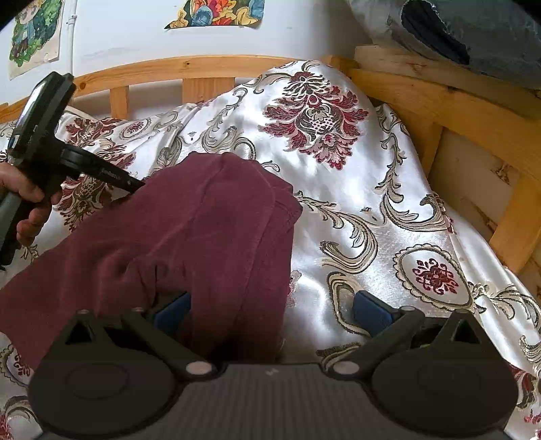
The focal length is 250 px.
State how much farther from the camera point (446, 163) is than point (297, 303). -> 5.0 in
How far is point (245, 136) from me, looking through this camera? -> 12.6 in
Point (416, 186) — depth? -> 9.4 in
